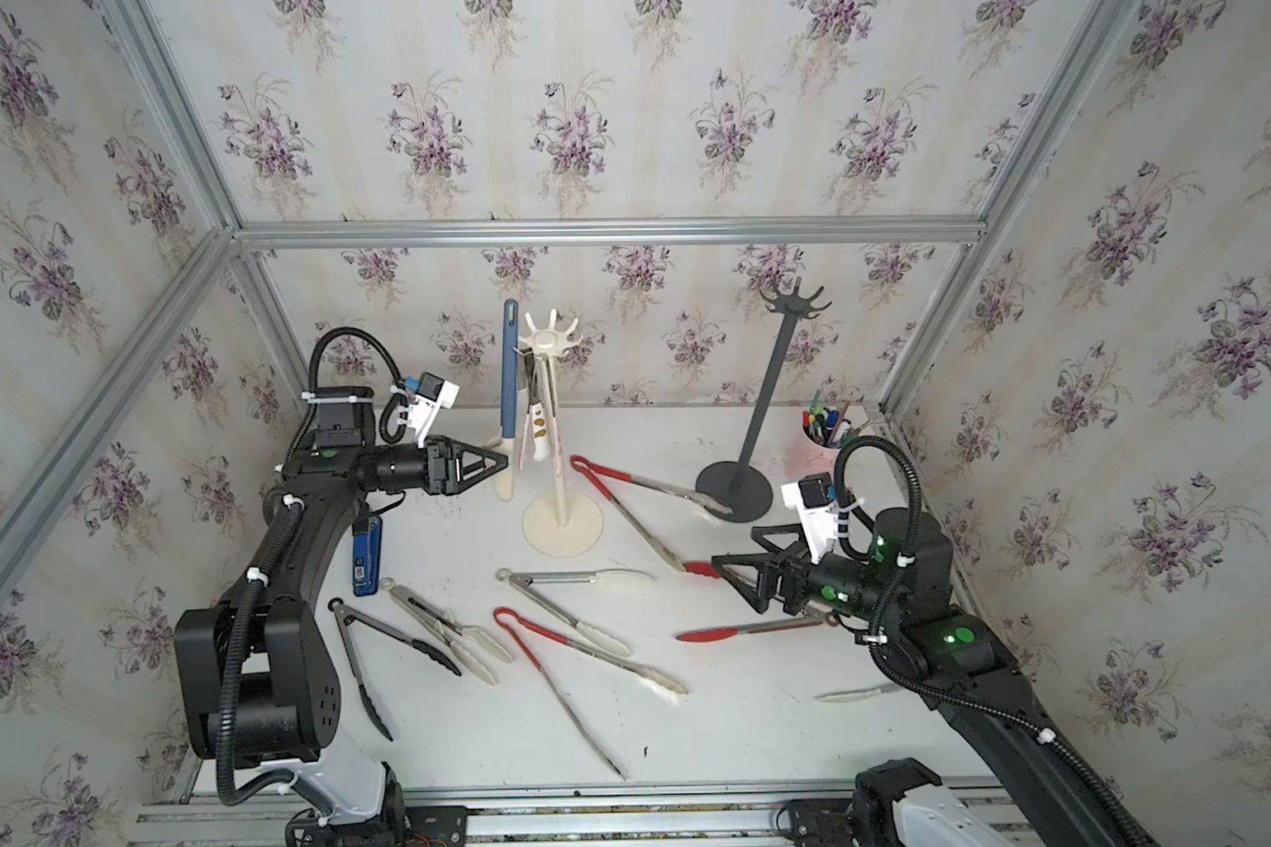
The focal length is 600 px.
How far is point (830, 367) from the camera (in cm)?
121.4
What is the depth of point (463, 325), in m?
1.14
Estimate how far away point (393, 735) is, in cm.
82.8
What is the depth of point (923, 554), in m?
0.54
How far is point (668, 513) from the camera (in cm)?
107.0
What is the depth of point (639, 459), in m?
1.17
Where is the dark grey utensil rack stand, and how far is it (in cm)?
(735, 491), 108.5 cm
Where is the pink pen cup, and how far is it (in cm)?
(822, 425), 104.6 cm
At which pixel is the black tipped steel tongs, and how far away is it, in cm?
(347, 611), 92.7 cm
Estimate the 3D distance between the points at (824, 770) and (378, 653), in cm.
64.9
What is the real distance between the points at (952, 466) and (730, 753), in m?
0.67
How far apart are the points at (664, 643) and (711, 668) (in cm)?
7.6
